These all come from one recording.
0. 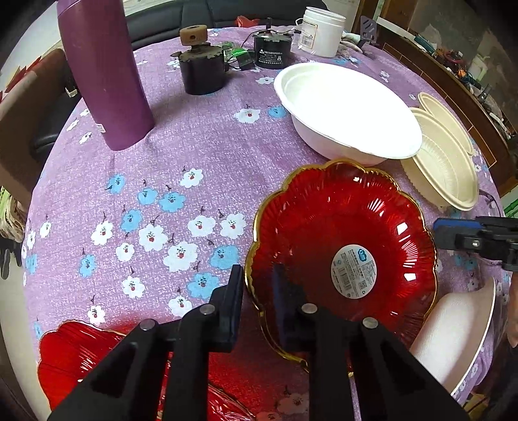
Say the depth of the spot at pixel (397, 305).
Roughly 125 millimetres.
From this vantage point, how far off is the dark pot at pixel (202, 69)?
Maybe 184 millimetres.
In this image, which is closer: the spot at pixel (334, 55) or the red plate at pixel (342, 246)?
The red plate at pixel (342, 246) is nearer.
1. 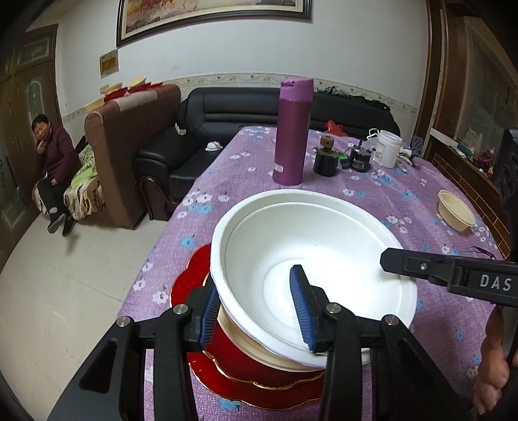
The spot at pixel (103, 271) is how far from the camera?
Maybe 1023 millimetres.
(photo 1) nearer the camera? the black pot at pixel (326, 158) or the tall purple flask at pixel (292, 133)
The tall purple flask is the nearer one.
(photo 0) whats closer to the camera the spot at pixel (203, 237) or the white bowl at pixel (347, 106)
The spot at pixel (203, 237) is nearer.
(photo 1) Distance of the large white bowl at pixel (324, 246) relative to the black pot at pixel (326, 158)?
Around 322 millimetres.
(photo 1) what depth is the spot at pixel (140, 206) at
Depth: 1341 millimetres.
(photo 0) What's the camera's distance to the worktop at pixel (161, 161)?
Close to 169 millimetres.
